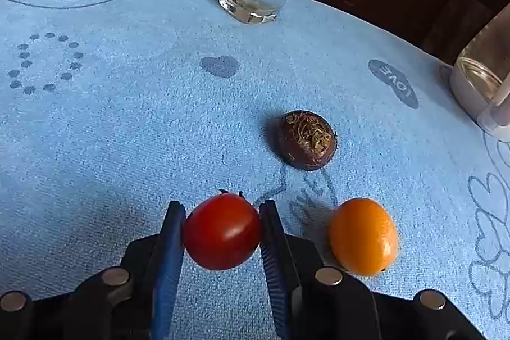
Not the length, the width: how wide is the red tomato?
For the red tomato, the width is 2.6 centimeters.
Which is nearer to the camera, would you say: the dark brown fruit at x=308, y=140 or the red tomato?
Comparing the dark brown fruit at x=308, y=140 with the red tomato, the nearer to the camera is the red tomato.
